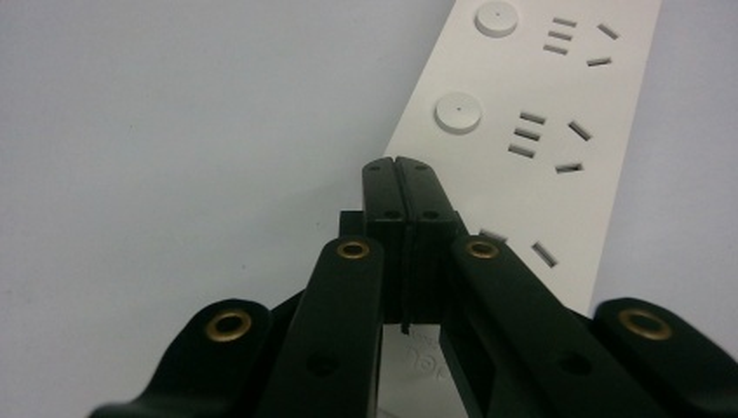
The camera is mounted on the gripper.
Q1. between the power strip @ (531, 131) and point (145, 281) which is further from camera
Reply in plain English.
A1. point (145, 281)

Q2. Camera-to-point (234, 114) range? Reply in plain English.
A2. It's 16.7 centimeters away.

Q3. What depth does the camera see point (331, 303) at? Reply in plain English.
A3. Roughly 6.2 centimeters from the viewpoint.

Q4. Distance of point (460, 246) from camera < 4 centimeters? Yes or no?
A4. No.

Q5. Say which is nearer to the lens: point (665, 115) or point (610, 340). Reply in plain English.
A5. Point (610, 340) is nearer.

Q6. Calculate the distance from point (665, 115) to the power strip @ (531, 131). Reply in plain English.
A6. The distance is about 7.7 centimeters.

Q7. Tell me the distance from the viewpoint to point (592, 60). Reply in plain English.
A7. It's roughly 12.5 centimeters from the lens.

